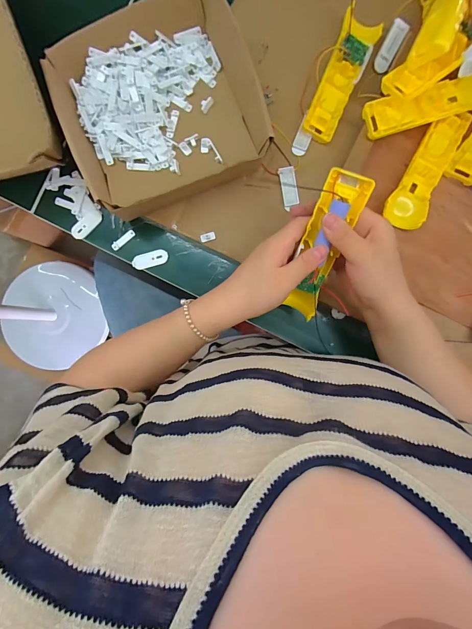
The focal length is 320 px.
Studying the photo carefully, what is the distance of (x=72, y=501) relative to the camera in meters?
0.184

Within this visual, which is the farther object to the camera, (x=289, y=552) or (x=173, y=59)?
(x=173, y=59)

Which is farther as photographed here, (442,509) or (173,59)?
(173,59)

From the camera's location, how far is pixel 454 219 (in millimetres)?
415

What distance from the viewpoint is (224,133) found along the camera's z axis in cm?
41.5

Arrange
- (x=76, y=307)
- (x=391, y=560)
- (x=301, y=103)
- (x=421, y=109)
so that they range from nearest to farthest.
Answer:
(x=391, y=560) < (x=421, y=109) < (x=301, y=103) < (x=76, y=307)

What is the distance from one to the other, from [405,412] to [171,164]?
1.285 feet

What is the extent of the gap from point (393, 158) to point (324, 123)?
101mm

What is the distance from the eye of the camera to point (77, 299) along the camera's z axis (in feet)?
3.499

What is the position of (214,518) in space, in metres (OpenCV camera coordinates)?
(-0.011, 0.109, 0.169)

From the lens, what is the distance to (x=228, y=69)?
40.3 centimetres

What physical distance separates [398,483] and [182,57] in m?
0.518

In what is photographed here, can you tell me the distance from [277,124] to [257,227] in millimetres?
139

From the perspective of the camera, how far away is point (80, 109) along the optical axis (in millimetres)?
406

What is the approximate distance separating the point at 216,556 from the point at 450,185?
0.475 metres

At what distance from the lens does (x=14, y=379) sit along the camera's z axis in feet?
3.793

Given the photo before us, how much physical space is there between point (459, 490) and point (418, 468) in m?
0.022

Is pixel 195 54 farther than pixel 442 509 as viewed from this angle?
Yes

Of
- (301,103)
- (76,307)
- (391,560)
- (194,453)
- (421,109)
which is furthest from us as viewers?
(76,307)

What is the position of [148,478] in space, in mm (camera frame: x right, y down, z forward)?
(-54, 101, 194)

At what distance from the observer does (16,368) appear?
3.738 ft

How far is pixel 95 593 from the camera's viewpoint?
5.73 inches

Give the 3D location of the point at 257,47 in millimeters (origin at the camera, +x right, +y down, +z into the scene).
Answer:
(29, -361, 426)
